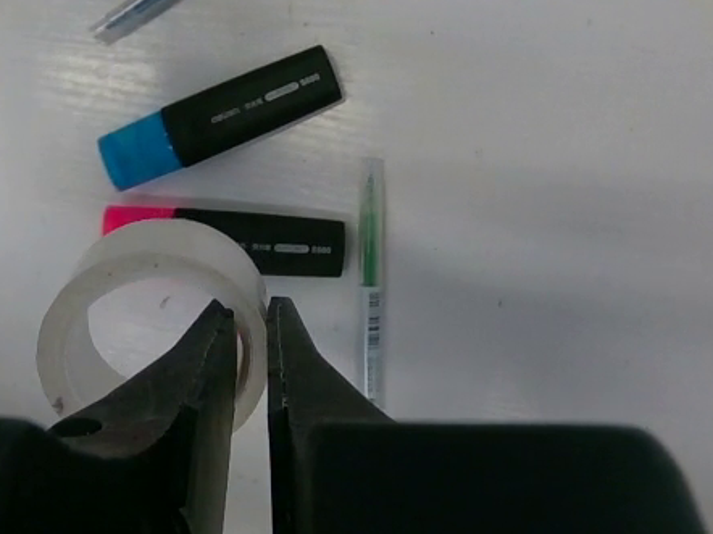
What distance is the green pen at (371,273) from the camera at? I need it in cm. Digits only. 26.5
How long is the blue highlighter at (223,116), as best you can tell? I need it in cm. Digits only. 10.4
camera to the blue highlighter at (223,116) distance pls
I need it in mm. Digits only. 259
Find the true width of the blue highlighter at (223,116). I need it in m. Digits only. 0.026
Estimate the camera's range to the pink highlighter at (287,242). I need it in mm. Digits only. 261
